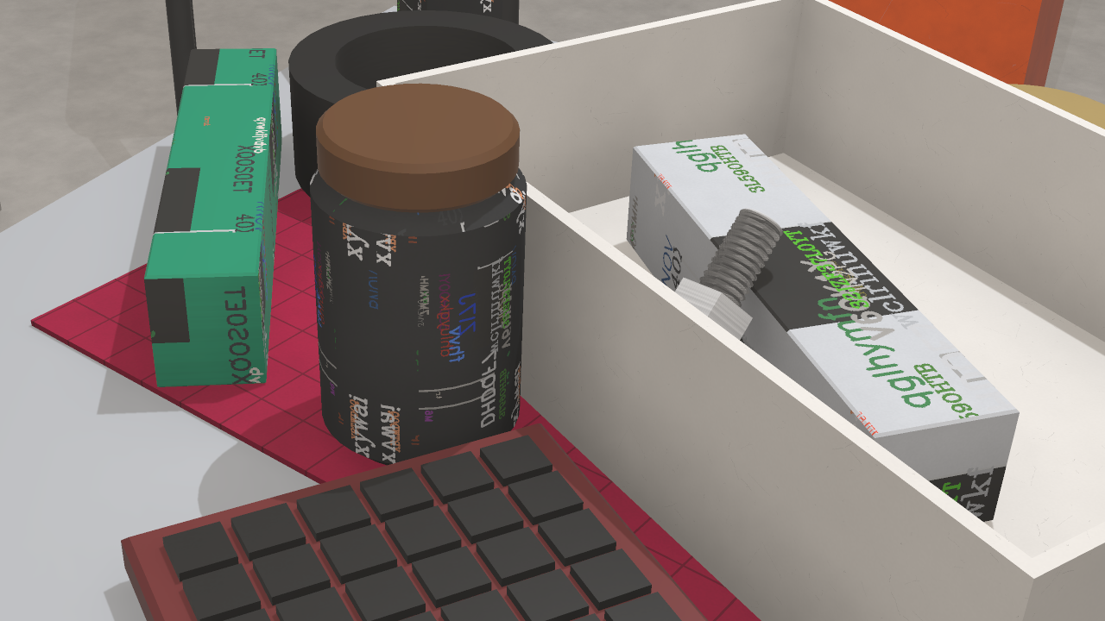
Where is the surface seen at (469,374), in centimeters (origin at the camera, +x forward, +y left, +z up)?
(44.5, 2.5, -1.9)

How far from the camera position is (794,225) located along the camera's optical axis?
0.516 metres

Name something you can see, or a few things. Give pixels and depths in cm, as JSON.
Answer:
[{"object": "bolt", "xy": [734, 271], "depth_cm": 47.2}]

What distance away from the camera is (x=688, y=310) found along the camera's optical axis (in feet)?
1.337

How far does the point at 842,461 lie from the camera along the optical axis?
365 mm

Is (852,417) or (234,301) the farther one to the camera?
(234,301)

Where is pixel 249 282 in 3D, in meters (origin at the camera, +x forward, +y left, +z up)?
(0.480, 0.097, 0.009)

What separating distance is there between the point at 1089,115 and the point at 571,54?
0.738 feet

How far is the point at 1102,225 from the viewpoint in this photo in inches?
20.64

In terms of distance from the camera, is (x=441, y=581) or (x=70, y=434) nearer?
(x=441, y=581)

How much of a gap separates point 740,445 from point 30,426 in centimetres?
23.1

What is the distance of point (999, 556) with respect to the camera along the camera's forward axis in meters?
0.328

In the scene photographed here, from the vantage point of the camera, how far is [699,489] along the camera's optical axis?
423 mm

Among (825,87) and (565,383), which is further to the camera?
(825,87)

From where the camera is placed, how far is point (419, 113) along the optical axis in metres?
0.436

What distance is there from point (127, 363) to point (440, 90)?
0.492ft

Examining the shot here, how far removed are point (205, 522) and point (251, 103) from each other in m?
0.220

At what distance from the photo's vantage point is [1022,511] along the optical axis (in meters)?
0.454
